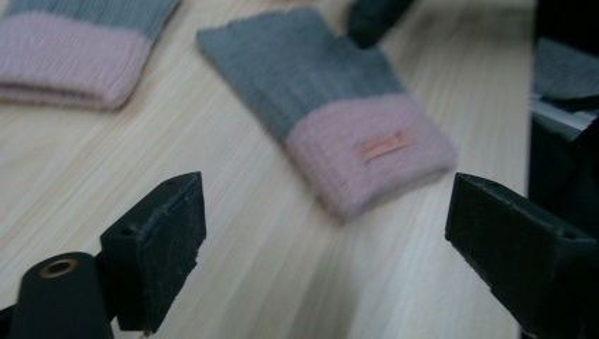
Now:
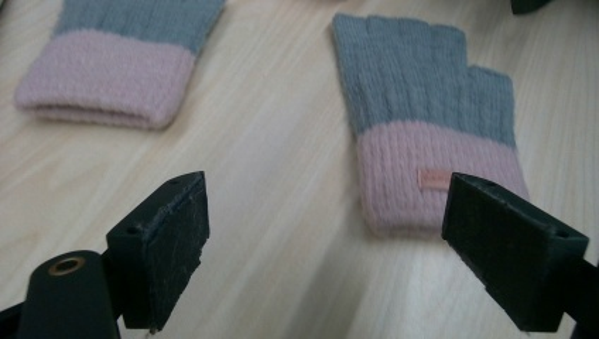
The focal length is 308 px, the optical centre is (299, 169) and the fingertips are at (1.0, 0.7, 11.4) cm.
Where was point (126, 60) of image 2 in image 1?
[78, 41]
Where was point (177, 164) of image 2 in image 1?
[131, 142]
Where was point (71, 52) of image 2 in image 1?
[19, 33]
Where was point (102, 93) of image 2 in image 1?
[52, 72]
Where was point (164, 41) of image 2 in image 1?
[119, 26]
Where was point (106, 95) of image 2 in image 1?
[56, 73]
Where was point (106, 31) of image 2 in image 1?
[58, 15]
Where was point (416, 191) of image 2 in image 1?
[363, 167]
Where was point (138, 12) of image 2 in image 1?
out of view
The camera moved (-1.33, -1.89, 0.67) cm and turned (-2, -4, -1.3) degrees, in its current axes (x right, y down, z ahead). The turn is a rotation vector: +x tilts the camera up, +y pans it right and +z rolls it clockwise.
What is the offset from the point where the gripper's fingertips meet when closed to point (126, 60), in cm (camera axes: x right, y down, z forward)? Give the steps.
In image 1: (78, 41)
Lens distortion: small
With the camera's turn undone = (78, 41) rotated by (2, 4, 1.3) degrees = (109, 30)
Shift in y = 30 - 60 = -30 px
Pixels from centre = 30 - 169 = -139 px
Depth = (focal length * move down - pixels from centre * move ahead) / shift = (308 * (-1.89) - (-139) * 0.67) / (-30) = (-582.12 - (-93.13)) / (-30) = -488.99 / (-30) = 16.3 cm
Right of the camera: about -9.3 cm
Down from the camera: about -5.9 cm
From the fingertips = (right, down, depth) - fingertips = (-9.3, -5.9, 16.3) - (1.0, 0.7, 11.4) = (-10.3, -6.6, 4.9) cm
Between the fingers? no
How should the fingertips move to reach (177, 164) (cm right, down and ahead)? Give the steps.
In image 1: (131, 142)
Lens distortion: small
With the camera's turn undone = (131, 142) rotated by (2, 4, 1.3) degrees = (158, 129)
Shift in y = 129 - 164 = -35 px
Pixels from centre = 129 - 169 = -40 px
Depth = (focal length * move down - pixels from centre * move ahead) / shift = (308 * (-1.89) - (-40) * 0.67) / (-35) = (-582.12 - (-26.8)) / (-35) = -555.32 / (-35) = 15.9 cm
Right of the camera = (x - centre x) * depth / focal length = (177 - 299) * 15.9 / 308 = -6.3 cm
Down from the camera = (y - centre y) * depth / focal length = (164 - 169) * 15.9 / 308 = -0.3 cm
From the fingertips = (right, down, depth) - fingertips = (-6.3, -0.3, 15.9) - (1.0, 0.7, 11.4) = (-7.3, -1.0, 4.5) cm
Between the fingers? no
